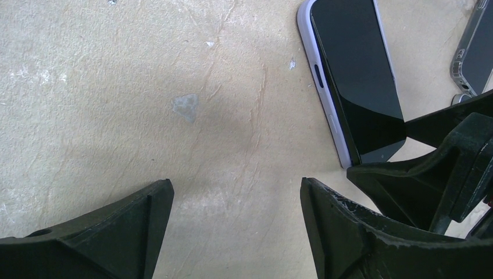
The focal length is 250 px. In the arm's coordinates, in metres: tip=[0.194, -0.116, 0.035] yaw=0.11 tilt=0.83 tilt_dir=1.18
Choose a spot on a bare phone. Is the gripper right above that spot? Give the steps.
Bare phone: pixel (471, 66)
Spot straight below the gripper: (220, 173)
Error right in the picture ≈ 0.306 m
Error up in the picture ≈ 0.096 m
Picture right, in the arm's axes = (cos(yaw), sin(yaw)) = (cos(0.11), sin(0.11)) = (0.994, 0.110)
Picture up, in the arm's axes = (-sin(yaw), cos(yaw)) = (-0.110, 0.994)
Move = error right × picture right + error up × picture up = 0.306 × (0.994, 0.110) + 0.096 × (-0.110, 0.994) = (0.294, 0.129) m
Target = tip + move = (0.194, -0.116) + (0.294, 0.129) = (0.488, 0.013) m
Distance to move = √(0.294² + 0.129²) = 0.321 m
Lined up (within 0.02 m)? 0.321 ≥ 0.02, so no
